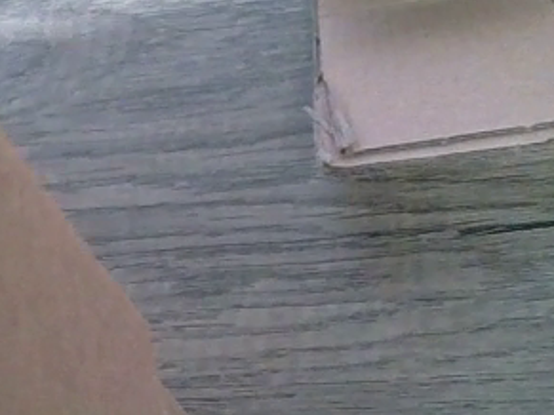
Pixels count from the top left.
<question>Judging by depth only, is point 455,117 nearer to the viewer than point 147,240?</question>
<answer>Yes</answer>
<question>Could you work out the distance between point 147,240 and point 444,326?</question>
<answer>80 mm</answer>
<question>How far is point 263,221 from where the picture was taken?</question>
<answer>198 mm</answer>
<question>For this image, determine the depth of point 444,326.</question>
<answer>178 mm</answer>
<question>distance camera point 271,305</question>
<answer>189 mm</answer>
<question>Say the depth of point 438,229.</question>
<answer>187 mm</answer>
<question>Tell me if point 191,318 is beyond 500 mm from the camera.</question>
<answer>No</answer>
